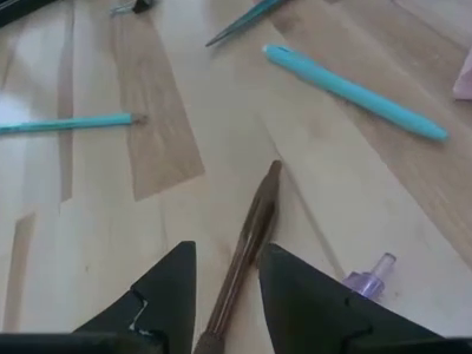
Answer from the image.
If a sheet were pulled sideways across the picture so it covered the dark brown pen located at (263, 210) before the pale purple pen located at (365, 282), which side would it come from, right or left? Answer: left
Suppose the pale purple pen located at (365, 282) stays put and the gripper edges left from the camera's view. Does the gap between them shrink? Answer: no
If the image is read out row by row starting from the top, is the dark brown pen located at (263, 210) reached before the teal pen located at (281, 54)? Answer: no
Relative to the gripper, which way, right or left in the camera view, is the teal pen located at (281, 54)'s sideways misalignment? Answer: right
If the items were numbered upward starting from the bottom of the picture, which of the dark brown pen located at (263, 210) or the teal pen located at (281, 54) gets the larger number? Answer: the teal pen
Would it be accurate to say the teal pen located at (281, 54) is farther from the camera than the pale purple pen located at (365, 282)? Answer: yes
